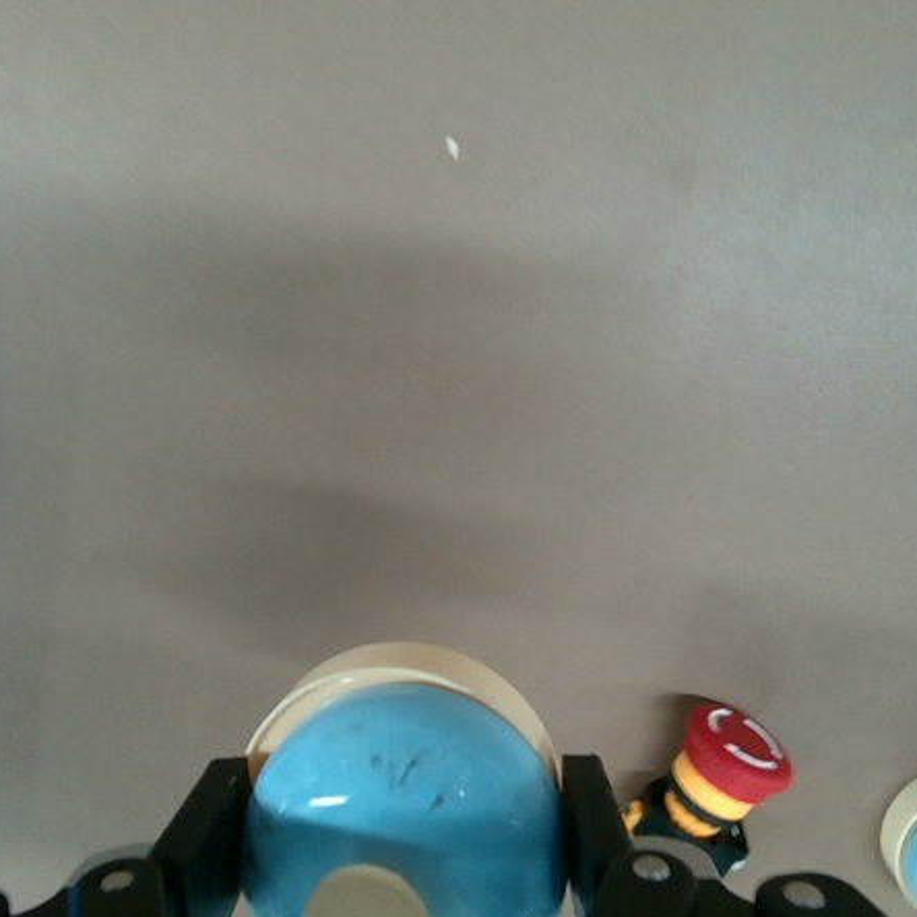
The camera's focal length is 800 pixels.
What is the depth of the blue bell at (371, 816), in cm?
13.4
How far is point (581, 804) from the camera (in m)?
0.134
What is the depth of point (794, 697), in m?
0.283
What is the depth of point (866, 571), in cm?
26.8
